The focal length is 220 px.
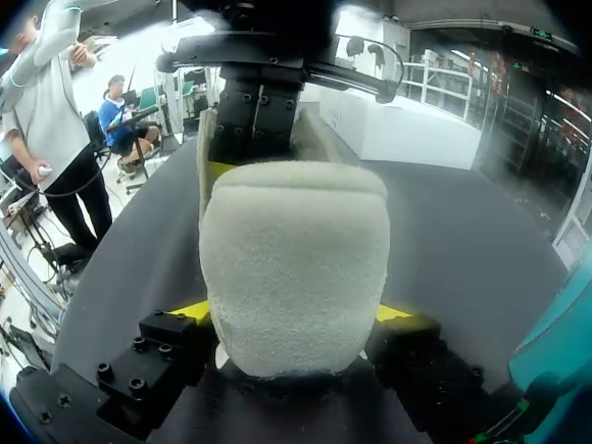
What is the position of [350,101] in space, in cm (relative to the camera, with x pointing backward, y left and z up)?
(-35.2, -10.3, 22.7)

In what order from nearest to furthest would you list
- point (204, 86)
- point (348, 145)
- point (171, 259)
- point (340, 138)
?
point (171, 259) → point (348, 145) → point (340, 138) → point (204, 86)

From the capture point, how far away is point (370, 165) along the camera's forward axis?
0.327m

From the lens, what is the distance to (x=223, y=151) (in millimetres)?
115

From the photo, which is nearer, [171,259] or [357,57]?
[171,259]

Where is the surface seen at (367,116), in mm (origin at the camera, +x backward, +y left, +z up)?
(-295, -112, 164)

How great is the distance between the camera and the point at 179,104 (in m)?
1.659

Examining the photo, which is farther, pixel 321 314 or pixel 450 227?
pixel 450 227

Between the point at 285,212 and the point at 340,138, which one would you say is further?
the point at 340,138

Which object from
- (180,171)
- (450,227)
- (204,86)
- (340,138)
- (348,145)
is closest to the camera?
(450,227)

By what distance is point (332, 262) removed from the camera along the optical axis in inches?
2.54

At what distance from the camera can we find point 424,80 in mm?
2913

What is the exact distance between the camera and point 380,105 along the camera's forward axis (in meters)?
0.282

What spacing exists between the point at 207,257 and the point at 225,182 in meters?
0.025

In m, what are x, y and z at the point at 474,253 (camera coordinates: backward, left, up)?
(-0.174, -0.195, -0.034)

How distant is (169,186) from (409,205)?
1.093ft

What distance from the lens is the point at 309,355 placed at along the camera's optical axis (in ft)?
0.240

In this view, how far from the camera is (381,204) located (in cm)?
6.6

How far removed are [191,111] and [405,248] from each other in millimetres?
4015

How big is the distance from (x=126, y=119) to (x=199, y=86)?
244.4 centimetres

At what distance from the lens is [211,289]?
69 millimetres

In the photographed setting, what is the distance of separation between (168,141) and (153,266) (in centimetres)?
191.0

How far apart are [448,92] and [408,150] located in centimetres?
382.4
